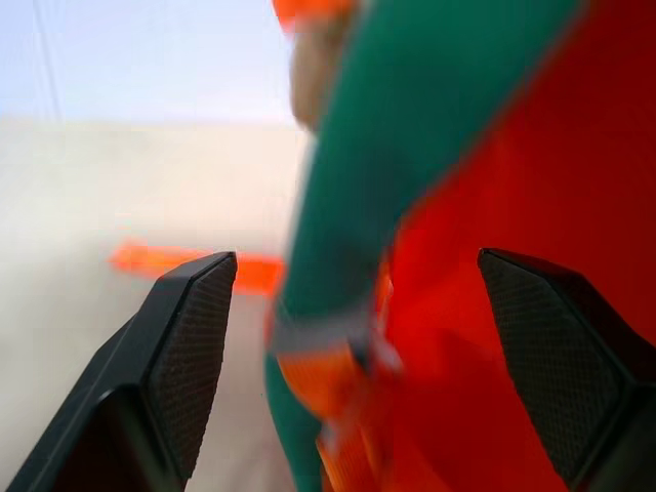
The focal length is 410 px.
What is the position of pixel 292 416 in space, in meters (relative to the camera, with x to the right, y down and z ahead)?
(-0.008, 0.047, 0.111)

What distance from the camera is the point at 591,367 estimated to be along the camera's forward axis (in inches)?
2.50

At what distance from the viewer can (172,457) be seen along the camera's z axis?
0.064 m

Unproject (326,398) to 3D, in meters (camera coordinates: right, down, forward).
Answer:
(0.001, 0.039, 0.104)

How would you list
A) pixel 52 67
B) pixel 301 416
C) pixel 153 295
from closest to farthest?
pixel 153 295, pixel 301 416, pixel 52 67

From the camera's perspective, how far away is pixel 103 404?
54 mm

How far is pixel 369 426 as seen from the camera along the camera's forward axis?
0.350 feet

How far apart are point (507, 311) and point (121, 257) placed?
268mm

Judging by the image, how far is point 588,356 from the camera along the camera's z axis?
0.064 meters

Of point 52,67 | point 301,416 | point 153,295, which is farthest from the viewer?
point 52,67

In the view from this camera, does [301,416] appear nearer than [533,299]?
No

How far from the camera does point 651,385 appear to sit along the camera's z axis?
5.5cm

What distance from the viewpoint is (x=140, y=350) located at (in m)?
0.061

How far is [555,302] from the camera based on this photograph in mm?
72

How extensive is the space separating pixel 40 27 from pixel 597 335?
604 mm

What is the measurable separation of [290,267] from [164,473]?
0.164ft

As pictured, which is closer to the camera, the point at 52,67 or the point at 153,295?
the point at 153,295

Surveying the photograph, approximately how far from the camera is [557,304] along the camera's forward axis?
0.235ft

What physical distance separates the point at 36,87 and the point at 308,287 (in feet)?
1.826

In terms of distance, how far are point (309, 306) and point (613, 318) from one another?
6.2 centimetres

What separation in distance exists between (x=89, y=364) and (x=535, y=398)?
3.15 inches

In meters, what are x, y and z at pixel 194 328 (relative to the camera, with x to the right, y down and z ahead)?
(-0.023, 0.015, 0.072)

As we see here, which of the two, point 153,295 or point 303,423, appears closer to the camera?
point 153,295
